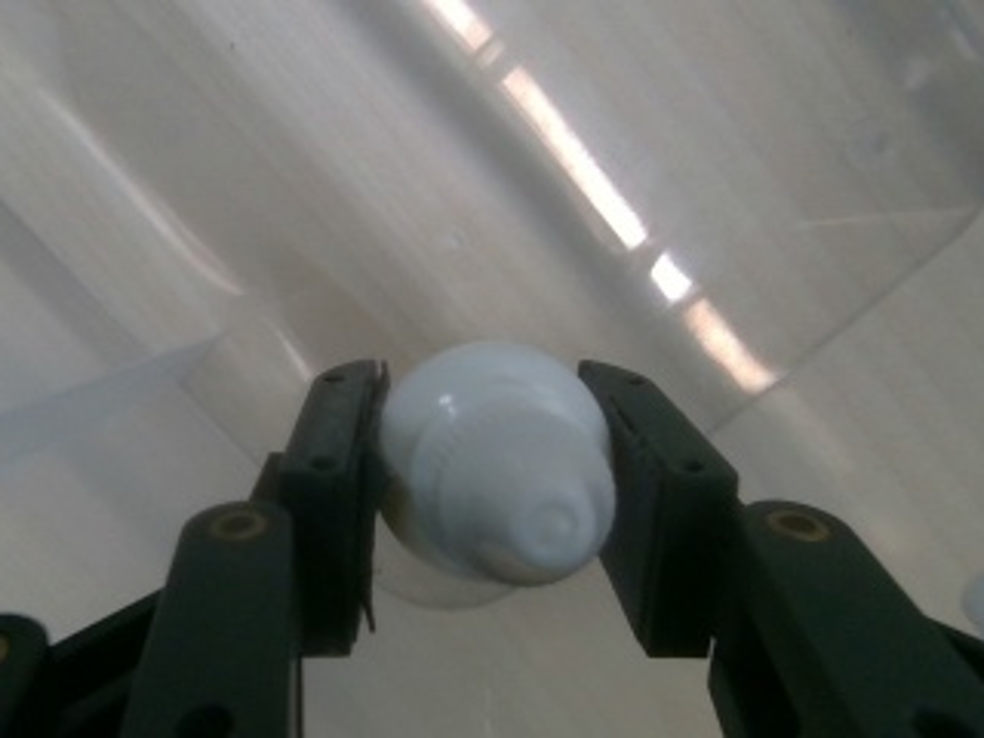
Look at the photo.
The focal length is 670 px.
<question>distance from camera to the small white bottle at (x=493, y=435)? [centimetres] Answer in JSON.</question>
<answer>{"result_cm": 7}</answer>
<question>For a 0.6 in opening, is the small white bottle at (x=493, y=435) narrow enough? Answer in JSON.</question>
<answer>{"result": false}</answer>
